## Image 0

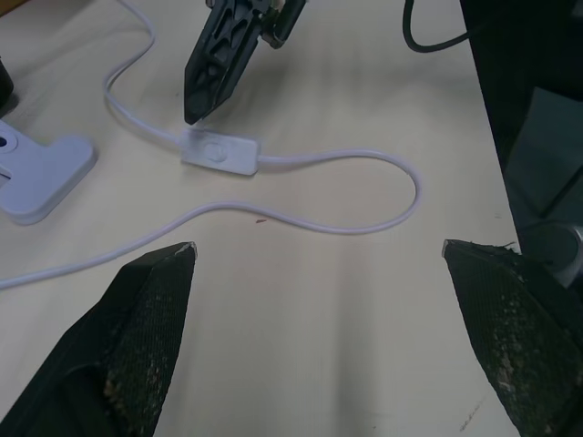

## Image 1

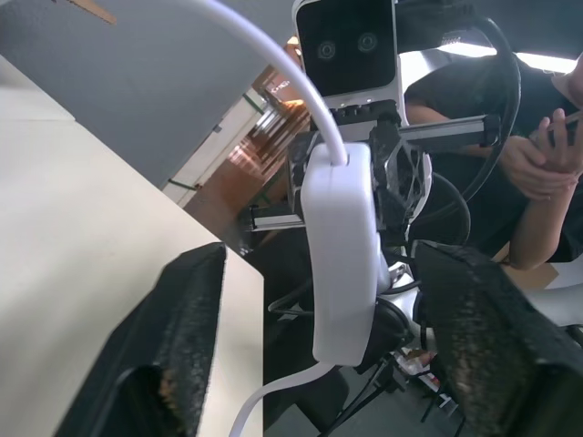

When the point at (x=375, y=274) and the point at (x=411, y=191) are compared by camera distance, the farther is the point at (x=411, y=191).
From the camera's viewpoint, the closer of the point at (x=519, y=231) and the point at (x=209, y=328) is the point at (x=209, y=328).
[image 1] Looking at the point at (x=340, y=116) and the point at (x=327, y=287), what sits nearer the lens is the point at (x=327, y=287).
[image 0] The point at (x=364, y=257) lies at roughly 22 centimetres from the camera.
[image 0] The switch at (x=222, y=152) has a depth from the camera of 24 centimetres.
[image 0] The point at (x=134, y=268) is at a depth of 7 centimetres.
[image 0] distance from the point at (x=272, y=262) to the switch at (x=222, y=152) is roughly 8 centimetres
